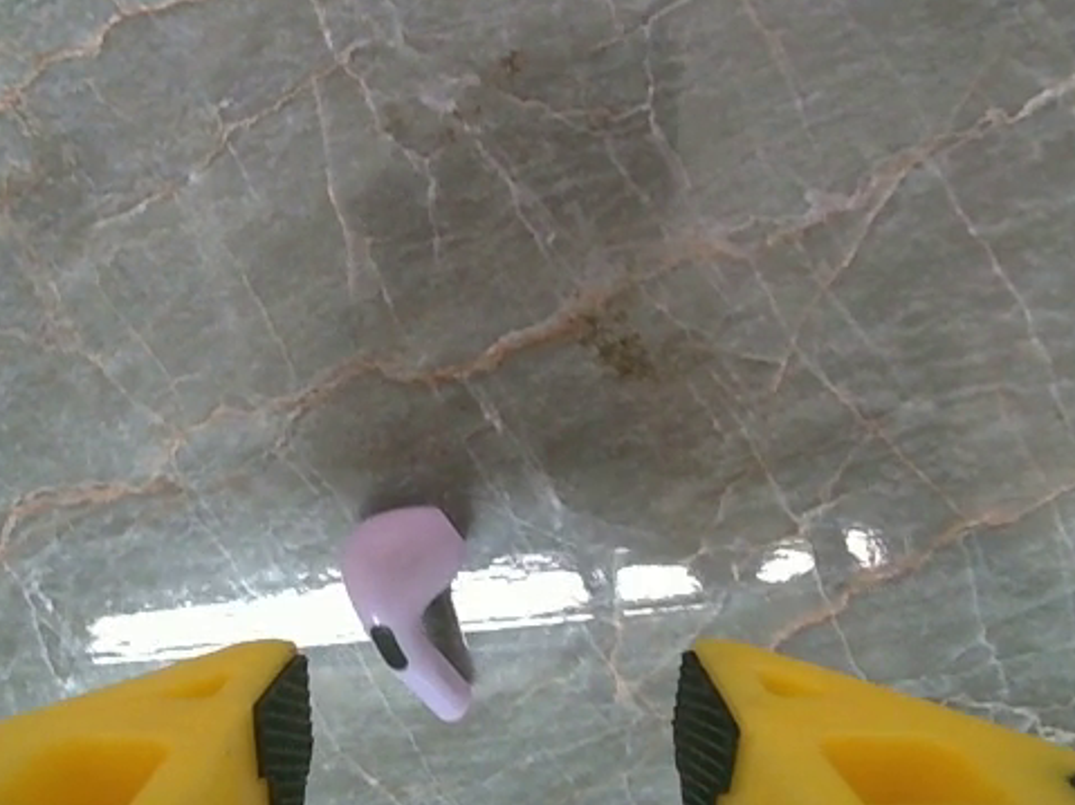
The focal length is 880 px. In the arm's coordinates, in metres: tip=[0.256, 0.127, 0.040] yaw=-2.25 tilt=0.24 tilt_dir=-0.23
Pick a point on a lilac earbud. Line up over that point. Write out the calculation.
Lilac earbud: pixel (402, 557)
Where the gripper would land: (513, 556)
Error right in the image: about -0.014 m
Error up in the image: about 0.003 m
Image right, in the arm's axes = (cos(yaw), sin(yaw)) = (cos(-2.25), sin(-2.25)) = (-0.628, -0.778)
Image up, in the arm's axes = (-sin(yaw), cos(yaw)) = (0.778, -0.628)
Move = error right * image right + error up * image up = -0.014 * (-0.628, -0.778) + 0.003 * (0.778, -0.628) = (0.011, 0.009) m
Target = tip + move = (0.256, 0.127) + (0.011, 0.009) = (0.267, 0.136) m
Length of the move = sqrt(0.011^2 + 0.009^2) = 0.014 m
Lined up to begin with (within 0.02 m)? 0.014 < 0.02, so yes
